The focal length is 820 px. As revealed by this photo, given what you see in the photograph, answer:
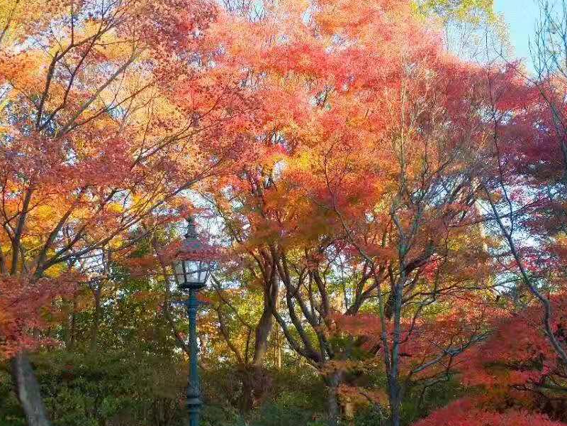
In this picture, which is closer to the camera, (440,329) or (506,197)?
(506,197)

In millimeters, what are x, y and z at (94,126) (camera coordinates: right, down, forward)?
(-2401, -1096, 10334)

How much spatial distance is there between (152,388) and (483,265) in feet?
21.4

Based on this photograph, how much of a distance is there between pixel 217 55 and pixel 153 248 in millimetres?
3536

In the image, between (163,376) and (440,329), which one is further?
(163,376)

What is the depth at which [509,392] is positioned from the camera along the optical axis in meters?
9.07

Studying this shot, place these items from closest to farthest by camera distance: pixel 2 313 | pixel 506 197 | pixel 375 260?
pixel 506 197, pixel 2 313, pixel 375 260

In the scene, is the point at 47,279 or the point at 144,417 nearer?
the point at 47,279

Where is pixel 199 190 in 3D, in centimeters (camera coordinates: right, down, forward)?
(-143, -38, 1387)

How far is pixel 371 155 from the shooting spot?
12448 millimetres

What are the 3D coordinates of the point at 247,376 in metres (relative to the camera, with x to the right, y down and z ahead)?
(-0.73, 3.31, 16.55)

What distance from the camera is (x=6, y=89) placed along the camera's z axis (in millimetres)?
10659

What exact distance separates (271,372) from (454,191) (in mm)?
6914

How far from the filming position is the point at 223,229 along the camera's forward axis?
15.5m

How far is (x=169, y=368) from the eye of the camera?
15684 mm

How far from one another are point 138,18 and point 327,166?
4.14m

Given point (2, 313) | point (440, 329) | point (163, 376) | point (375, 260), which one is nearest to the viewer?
point (2, 313)

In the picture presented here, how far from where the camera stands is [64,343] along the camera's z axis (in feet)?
52.9

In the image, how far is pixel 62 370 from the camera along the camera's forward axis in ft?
48.5

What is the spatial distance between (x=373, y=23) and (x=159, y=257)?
6012mm

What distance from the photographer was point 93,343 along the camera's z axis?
16329 millimetres

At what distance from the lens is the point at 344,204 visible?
1254 cm

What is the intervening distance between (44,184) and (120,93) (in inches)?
83.1
